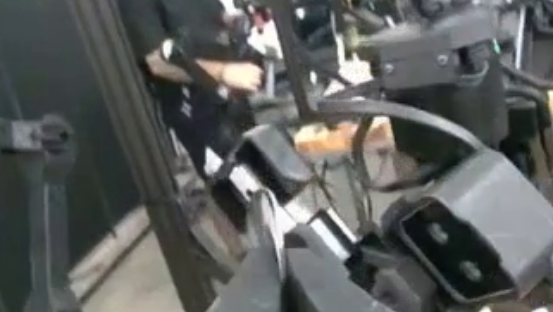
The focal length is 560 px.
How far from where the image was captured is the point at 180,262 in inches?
24.44

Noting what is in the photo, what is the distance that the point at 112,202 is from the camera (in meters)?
3.346

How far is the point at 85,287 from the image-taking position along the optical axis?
10.115 ft

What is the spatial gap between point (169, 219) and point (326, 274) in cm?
52.7

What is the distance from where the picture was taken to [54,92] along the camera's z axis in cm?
293.7

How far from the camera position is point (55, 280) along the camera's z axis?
0.708m

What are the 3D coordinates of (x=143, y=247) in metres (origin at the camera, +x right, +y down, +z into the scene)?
(-0.822, 0.564, 3.396)

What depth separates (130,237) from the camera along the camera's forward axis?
359.0cm

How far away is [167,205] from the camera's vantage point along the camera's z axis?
595 mm

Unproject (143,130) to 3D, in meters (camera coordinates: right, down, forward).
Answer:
(-0.136, -0.026, 0.565)

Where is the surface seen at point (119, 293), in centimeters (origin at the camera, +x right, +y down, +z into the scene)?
(-84.1, 73.7, 291.7)

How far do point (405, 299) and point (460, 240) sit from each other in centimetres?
3.3

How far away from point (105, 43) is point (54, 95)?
2.612 meters

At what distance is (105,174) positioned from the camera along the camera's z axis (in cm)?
328.4

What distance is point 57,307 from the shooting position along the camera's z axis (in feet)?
2.309
